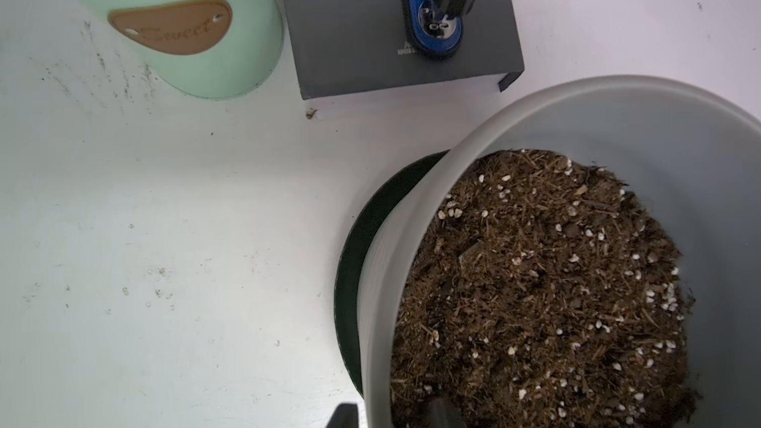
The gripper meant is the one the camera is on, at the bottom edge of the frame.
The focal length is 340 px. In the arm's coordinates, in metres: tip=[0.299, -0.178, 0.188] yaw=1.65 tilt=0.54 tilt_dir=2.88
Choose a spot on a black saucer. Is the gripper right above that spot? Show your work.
Black saucer: at (347, 323)
Spot straight below the gripper: (391, 402)
Error right in the image ≈ -0.005 m
Error up in the image ≈ -0.011 m, ignoring height (the point only appears above the landing spot because of the viewpoint)
Image right, in the arm's axes = (cos(yaw), sin(yaw)) = (cos(1.65), sin(1.65)) = (-0.079, 0.997)
Image up, in the arm's axes = (-sin(yaw), cos(yaw)) = (-0.997, -0.079)
Move = error right × image right + error up × image up = -0.005 × (-0.079, 0.997) + (-0.011) × (-0.997, -0.079) = (0.011, -0.004) m
Goal = tip + move = (0.299, -0.178) + (0.011, -0.004) = (0.310, -0.182) m
Length of the move = √(0.011² + (-0.004)²) = 0.012 m
Lined up (within 0.02 m)? 0.012 < 0.02, so yes
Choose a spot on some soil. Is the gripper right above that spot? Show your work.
Soil: at (545, 305)
Spot straight below the gripper: (391, 402)
Error right in the image ≈ 0.098 m
Error up in the image ≈ 0.013 m
Image right, in the arm's axes = (cos(yaw), sin(yaw)) = (cos(1.65), sin(1.65)) = (-0.079, 0.997)
Image up, in the arm's axes = (-sin(yaw), cos(yaw)) = (-0.997, -0.079)
Move = error right × image right + error up × image up = 0.098 × (-0.079, 0.997) + 0.013 × (-0.997, -0.079) = (-0.021, 0.097) m
Goal = tip + move = (0.299, -0.178) + (-0.021, 0.097) = (0.278, -0.081) m
Length of the move = √((-0.021)² + 0.097²) = 0.099 m
Lined up (within 0.02 m)? 0.099 ≥ 0.02, so no
